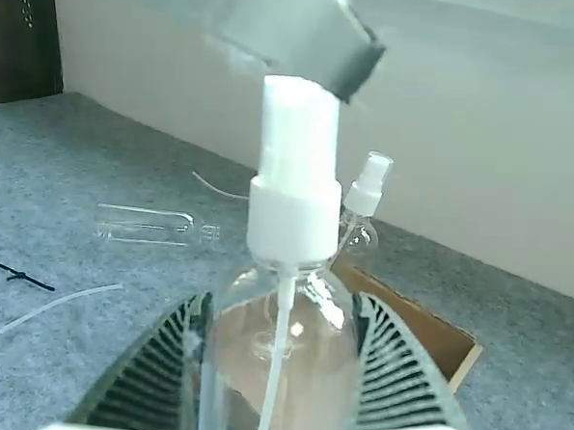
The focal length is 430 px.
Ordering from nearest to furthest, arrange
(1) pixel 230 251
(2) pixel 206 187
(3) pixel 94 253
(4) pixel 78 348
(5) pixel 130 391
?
1. (5) pixel 130 391
2. (4) pixel 78 348
3. (3) pixel 94 253
4. (1) pixel 230 251
5. (2) pixel 206 187

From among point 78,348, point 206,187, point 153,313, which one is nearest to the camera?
point 78,348

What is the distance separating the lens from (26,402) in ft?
0.861

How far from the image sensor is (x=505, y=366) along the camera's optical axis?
1.135ft

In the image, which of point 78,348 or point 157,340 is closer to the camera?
point 157,340

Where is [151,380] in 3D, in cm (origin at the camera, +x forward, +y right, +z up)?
(8.8, -2.7, -3.4)

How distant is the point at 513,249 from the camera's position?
1.497 feet

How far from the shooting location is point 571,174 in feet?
1.332

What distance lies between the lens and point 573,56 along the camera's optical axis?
372 millimetres

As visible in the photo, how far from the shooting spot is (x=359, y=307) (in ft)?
0.368

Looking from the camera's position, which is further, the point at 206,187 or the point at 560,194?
the point at 206,187

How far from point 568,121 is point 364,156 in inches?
7.87

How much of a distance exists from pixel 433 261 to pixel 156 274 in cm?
28.1

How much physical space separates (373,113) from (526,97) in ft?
0.484

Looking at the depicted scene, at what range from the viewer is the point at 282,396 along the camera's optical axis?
10.3 centimetres

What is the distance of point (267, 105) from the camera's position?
0.086 metres

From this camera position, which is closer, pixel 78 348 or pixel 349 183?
pixel 78 348

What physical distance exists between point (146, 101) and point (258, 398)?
2.003 ft

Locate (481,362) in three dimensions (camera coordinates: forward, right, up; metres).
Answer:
(0.346, 0.156, -0.118)

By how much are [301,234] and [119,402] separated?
47 mm

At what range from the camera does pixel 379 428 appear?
7.8cm

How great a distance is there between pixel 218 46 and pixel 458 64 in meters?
0.289

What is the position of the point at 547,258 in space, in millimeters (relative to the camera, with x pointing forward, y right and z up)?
(443, 266, -45)
